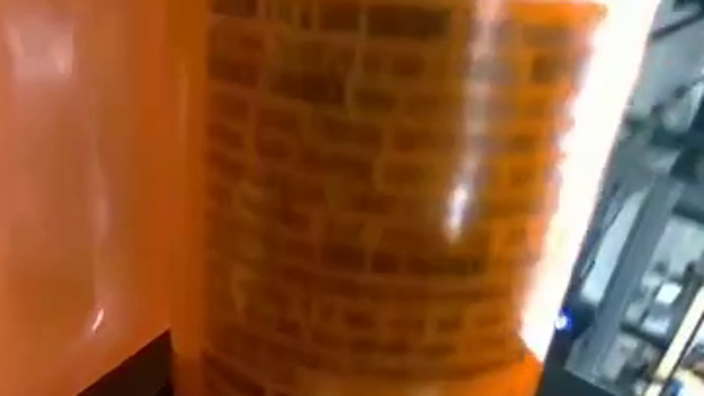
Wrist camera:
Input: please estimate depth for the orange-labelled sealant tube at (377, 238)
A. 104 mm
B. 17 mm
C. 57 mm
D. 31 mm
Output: C
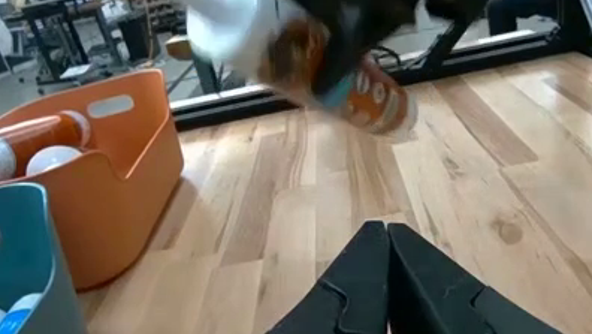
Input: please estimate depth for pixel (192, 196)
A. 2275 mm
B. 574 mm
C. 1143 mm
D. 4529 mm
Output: B
